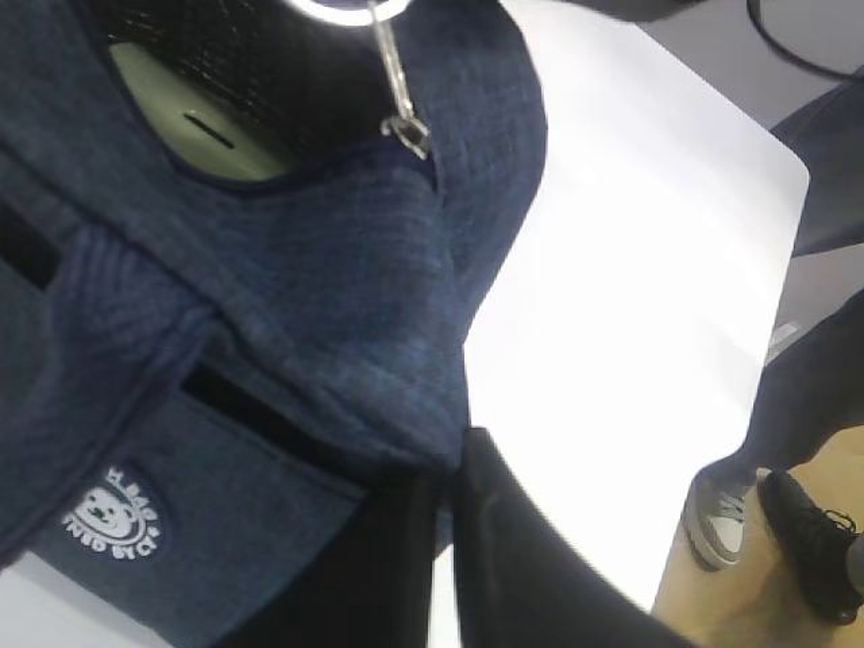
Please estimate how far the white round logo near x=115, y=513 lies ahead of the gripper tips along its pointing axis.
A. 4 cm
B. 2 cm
B
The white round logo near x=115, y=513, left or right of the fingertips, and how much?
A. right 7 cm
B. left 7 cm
B
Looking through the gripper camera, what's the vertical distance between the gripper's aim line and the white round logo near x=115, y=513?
down 2 cm
